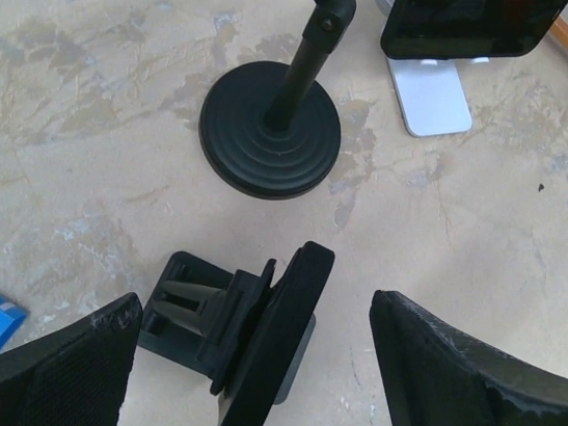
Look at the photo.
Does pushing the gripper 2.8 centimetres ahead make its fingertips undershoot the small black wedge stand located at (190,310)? yes
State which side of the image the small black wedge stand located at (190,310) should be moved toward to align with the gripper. right
